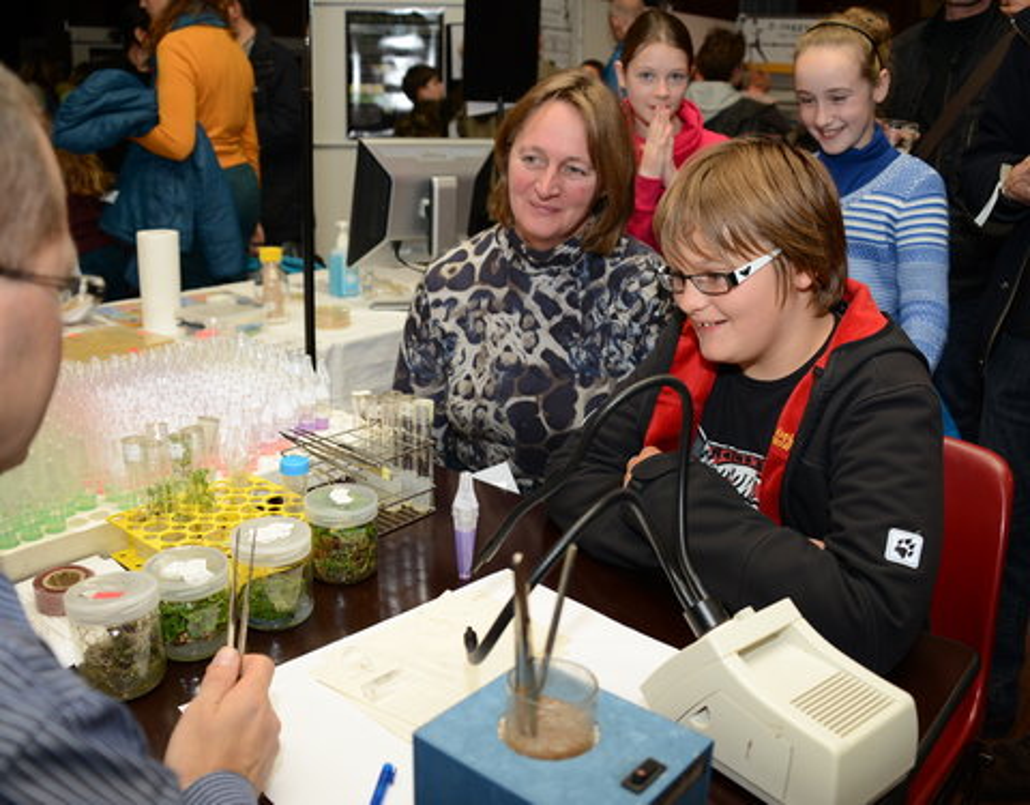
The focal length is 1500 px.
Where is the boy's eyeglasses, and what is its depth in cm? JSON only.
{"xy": [715, 277], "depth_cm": 158.1}
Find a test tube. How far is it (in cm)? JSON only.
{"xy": [423, 451], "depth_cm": 166.0}
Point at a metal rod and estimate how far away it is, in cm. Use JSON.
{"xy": [556, 617], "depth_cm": 107.8}
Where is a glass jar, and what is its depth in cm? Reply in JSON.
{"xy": [116, 632], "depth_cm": 130.0}
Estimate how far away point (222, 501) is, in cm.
155.5
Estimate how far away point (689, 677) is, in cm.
123.1
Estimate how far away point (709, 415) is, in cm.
171.0
